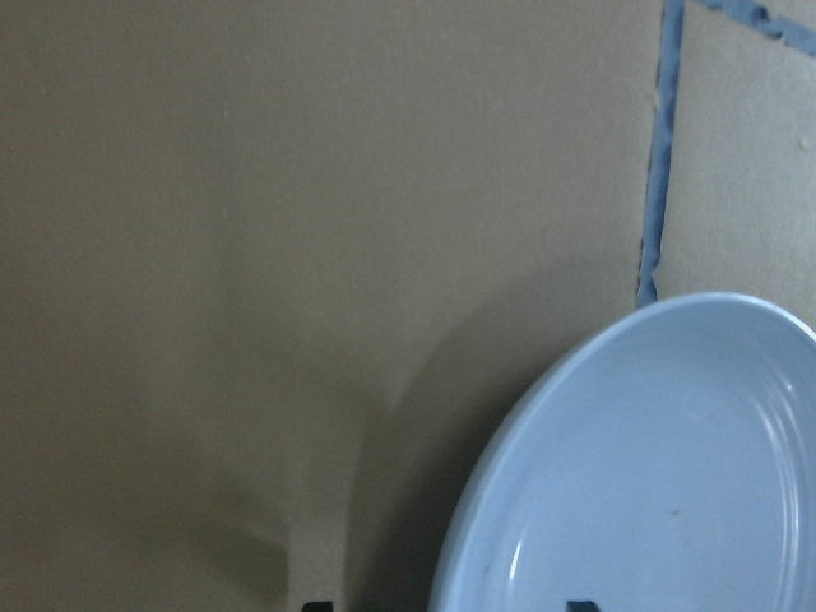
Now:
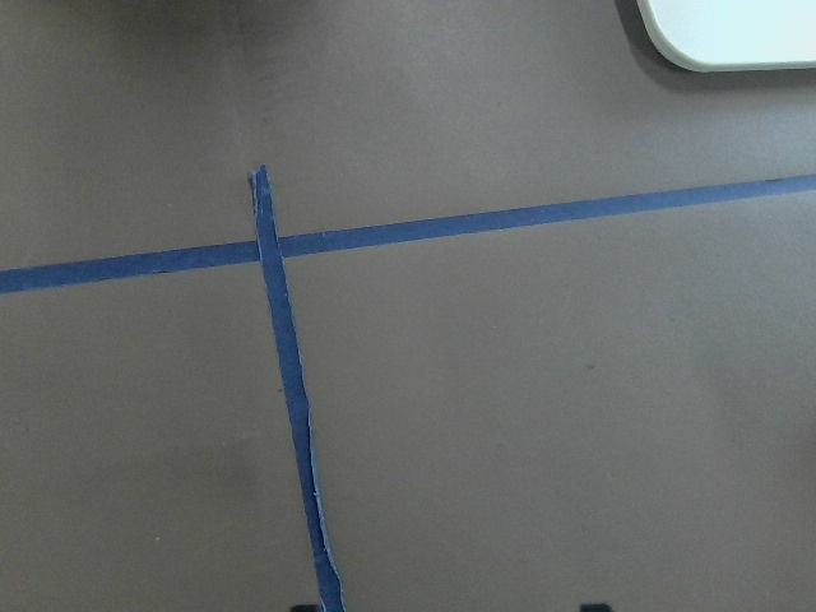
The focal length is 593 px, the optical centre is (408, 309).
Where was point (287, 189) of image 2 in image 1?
out of view
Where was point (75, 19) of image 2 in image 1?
out of view
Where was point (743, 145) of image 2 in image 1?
out of view
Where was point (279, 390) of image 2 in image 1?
out of view
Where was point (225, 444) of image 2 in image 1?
out of view
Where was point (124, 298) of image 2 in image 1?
out of view
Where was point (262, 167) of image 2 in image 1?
out of view
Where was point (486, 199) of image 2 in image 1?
out of view
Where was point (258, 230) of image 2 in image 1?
out of view
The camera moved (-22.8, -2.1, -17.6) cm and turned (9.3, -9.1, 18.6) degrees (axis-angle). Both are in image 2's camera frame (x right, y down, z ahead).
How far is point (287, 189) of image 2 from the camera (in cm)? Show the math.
Match in image 1: out of view, so can't triangulate
Estimated depth ≈ 28.1 cm
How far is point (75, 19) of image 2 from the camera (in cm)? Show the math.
Match in image 1: out of view, so can't triangulate
Estimated depth ≈ 27.3 cm
